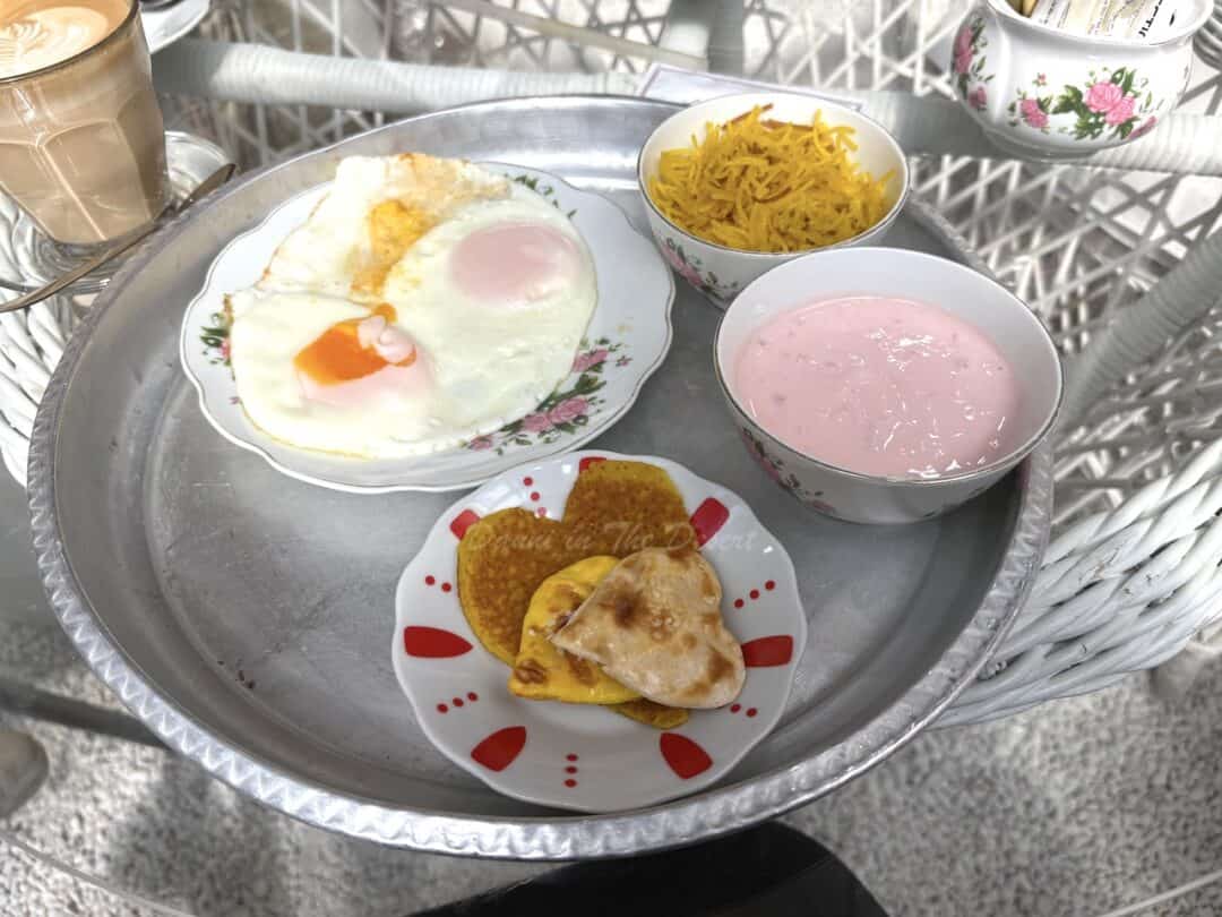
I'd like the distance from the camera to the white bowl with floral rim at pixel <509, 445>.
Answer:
60.7 centimetres
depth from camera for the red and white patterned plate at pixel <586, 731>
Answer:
54.0 centimetres
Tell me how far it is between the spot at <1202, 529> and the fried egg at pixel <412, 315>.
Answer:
36.6 centimetres
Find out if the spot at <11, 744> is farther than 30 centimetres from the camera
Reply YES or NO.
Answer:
YES
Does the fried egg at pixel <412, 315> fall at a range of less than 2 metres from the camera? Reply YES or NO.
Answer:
YES
